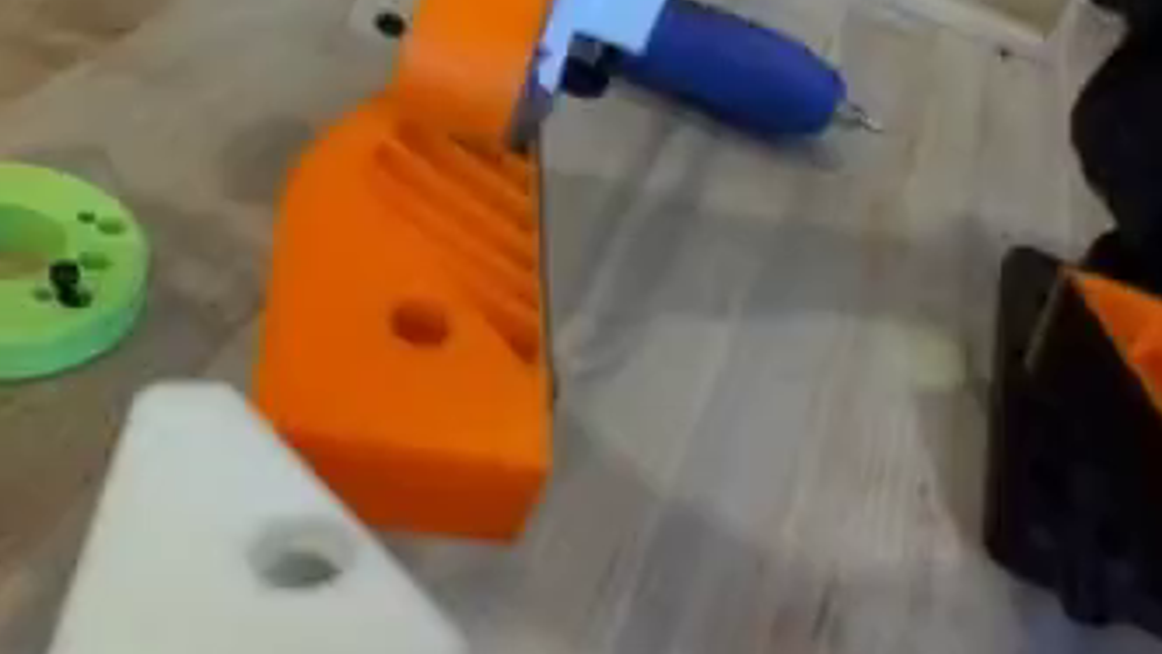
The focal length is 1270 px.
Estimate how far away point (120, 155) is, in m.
0.49
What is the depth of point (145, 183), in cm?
47.6
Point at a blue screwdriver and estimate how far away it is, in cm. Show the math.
Pixel: (722, 64)
Endpoints: (736, 126), (779, 35)
Span in pixels = √((779 - 736)² + (126 - 35)²) = 101 px
Actual span ≈ 4.7 cm
Distance = focal length · actual span / span in pixels = 1270 · 4.7 / 101 = 59.1 cm
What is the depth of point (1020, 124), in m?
0.70
